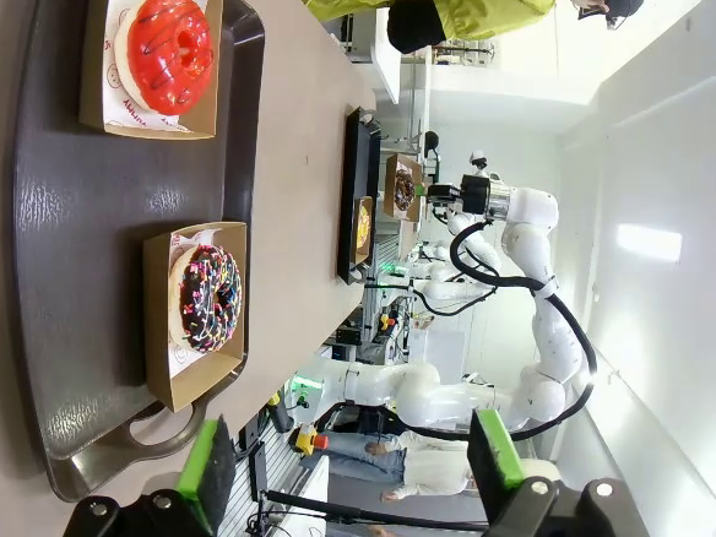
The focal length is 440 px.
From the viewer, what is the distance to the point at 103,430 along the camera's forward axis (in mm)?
277

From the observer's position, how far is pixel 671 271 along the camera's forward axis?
7.284 ft

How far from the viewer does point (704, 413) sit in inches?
65.50

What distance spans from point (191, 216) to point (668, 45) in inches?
120.57

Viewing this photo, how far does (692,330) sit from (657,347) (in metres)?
0.39

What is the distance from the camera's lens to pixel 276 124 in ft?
1.80

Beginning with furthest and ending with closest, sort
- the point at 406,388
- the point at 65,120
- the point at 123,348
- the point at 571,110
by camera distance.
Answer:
1. the point at 571,110
2. the point at 406,388
3. the point at 123,348
4. the point at 65,120

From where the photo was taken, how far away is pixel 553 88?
3.79m

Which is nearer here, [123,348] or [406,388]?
[123,348]

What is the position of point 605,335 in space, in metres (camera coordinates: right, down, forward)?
(1.954, 0.517, 3.112)

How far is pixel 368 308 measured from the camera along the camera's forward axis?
2.68m

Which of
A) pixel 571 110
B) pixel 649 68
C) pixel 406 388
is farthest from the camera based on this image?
pixel 571 110

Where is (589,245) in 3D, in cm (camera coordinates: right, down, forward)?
(207.3, -21.1, 361.7)

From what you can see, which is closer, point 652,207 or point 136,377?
point 136,377

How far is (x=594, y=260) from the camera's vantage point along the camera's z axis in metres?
3.47

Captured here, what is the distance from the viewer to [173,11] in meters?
0.25

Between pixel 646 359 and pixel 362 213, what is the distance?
242.3 cm

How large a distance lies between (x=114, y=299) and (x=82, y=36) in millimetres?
186

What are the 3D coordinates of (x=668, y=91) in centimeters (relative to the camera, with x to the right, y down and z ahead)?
(197.6, -113.1, 217.0)

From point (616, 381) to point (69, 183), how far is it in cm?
340.7

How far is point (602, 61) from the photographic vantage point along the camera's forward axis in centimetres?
353.4

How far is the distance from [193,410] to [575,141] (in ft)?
15.06

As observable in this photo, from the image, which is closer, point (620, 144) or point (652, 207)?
point (652, 207)
